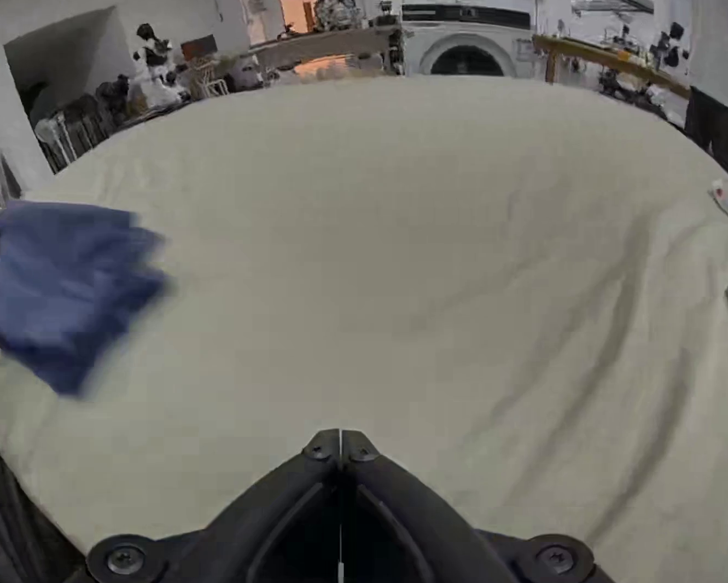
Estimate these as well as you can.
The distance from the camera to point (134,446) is 136 mm.
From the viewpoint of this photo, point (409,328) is 177 mm away.
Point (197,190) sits 339 mm from the camera.
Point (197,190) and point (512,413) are 394 mm apart.
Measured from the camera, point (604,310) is 168 mm away.
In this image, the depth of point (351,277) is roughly 209 mm.
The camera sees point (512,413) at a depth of 138 mm.
